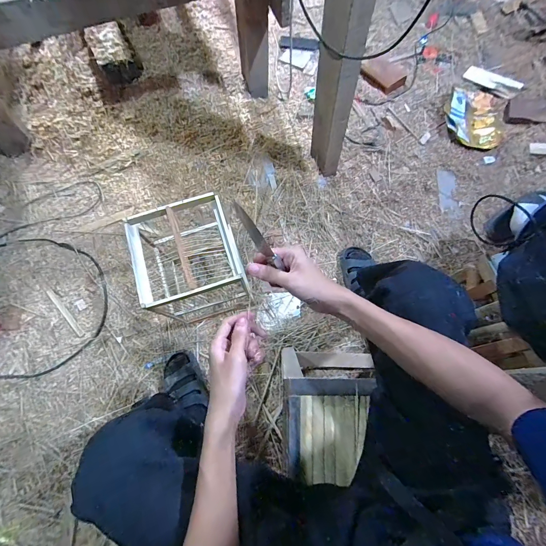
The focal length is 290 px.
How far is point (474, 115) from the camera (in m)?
1.190
